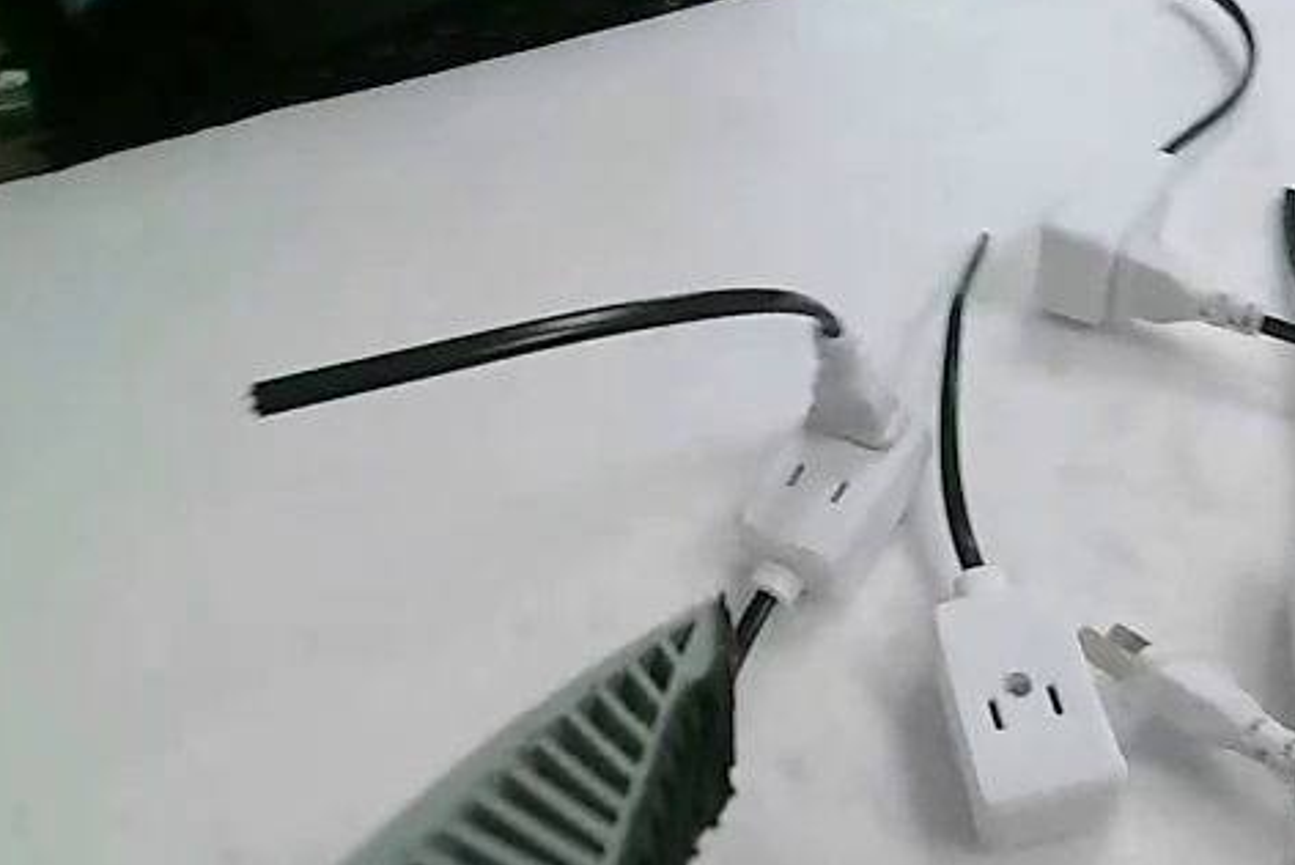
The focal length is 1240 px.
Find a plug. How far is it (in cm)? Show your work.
Pixel: (1041, 762)
Edges: (988, 567), (1061, 835)
Size in pixels = √((1061 − 988)² + (835 − 567)²) = 278 px
Actual size ≈ 6.1 cm
Depth = focal length × actual size ÷ size in pixels = 1240 × 6.1 ÷ 278 = 27.2 cm
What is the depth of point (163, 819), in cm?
28.1
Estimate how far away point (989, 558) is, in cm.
30.2
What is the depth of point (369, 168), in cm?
45.3
